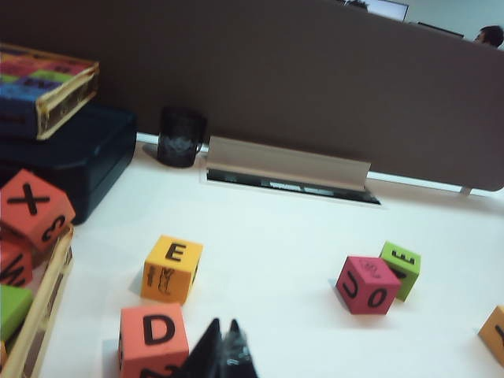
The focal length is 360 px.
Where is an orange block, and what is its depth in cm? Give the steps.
Position in the image: (35, 209)
Edges: (18, 232), (49, 184)
Size in the image = √((49 - 18)² + (232 - 184)²) = 57 px
True size ≈ 5.4 cm
Distance from the camera = focal length · true size / size in the image = 360 · 5.4 / 57 = 34.1 cm
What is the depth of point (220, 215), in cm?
57.8
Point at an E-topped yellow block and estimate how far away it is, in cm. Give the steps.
Position in the image: (170, 267)
Edges: (145, 263), (195, 276)
Size in the image = √((195 - 145)² + (276 - 263)²) = 52 px
True size ≈ 5.3 cm
Distance from the camera = focal length · true size / size in the image = 360 · 5.3 / 52 = 36.7 cm
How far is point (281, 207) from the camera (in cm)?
64.8
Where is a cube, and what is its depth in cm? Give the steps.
Position in the image: (368, 287)
Edges: (336, 284), (399, 287)
Size in the image = √((399 - 336)² + (287 - 284)²) = 63 px
True size ≈ 7.9 cm
Distance from the camera = focal length · true size / size in the image = 360 · 7.9 / 63 = 45.1 cm
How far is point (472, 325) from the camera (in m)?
0.477
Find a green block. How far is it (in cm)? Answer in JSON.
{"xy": [402, 260], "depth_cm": 48.8}
